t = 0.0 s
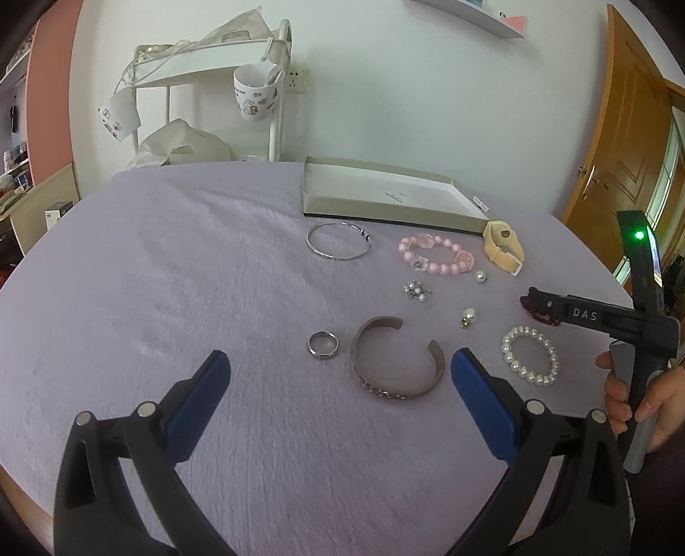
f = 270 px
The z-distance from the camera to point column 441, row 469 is 0.119 meters.
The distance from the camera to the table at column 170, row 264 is 0.215 meters.
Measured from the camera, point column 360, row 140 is 0.786 meters away.
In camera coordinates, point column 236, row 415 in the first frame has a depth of 0.130 meters.
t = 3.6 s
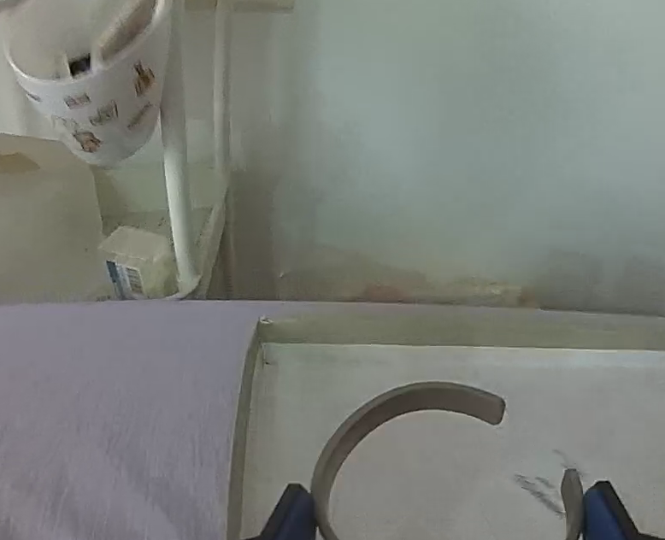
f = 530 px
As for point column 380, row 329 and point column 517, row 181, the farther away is point column 517, row 181.
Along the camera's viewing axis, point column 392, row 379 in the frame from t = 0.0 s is 0.166 meters out.
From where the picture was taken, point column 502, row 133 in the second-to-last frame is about 0.771 meters away.
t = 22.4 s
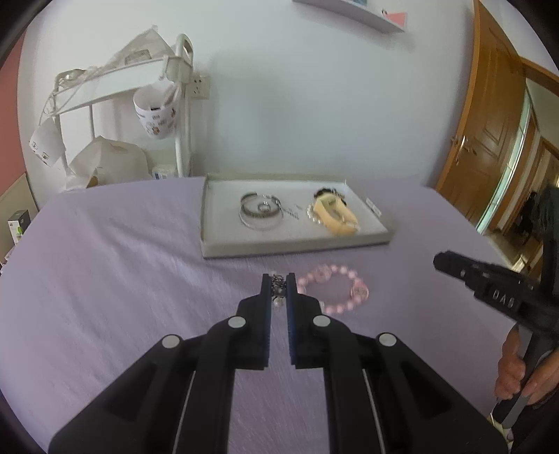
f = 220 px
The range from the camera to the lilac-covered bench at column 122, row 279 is 0.205 meters.
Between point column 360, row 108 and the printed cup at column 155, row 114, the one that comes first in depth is the printed cup at column 155, row 114.
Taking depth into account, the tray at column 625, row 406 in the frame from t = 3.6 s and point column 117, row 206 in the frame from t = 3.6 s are 0.589 meters apart.
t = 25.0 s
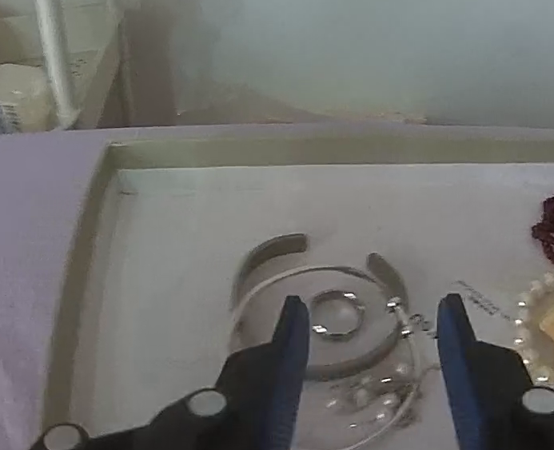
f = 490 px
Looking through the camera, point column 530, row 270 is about 0.203 meters away.
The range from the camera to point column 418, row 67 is 0.631 meters.
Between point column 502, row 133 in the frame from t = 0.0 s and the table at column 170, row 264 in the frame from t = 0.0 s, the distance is 1.100 meters.
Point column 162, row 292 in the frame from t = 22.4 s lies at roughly 0.207 meters from the camera.
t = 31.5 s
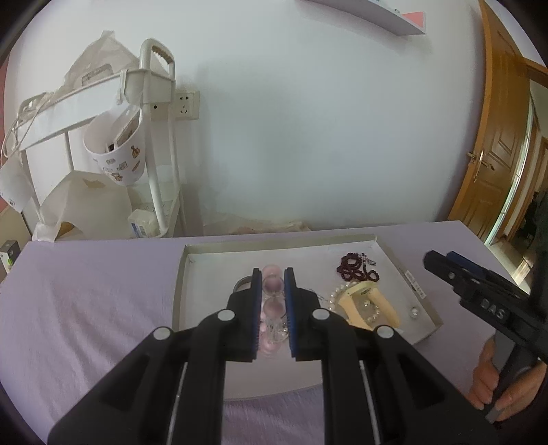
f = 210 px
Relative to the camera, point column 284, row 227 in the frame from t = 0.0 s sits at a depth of 0.286 meters.
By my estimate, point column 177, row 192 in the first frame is 0.330 meters from the camera.
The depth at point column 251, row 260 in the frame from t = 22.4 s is 0.267 meters.
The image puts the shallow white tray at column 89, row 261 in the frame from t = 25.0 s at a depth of 0.190 meters.
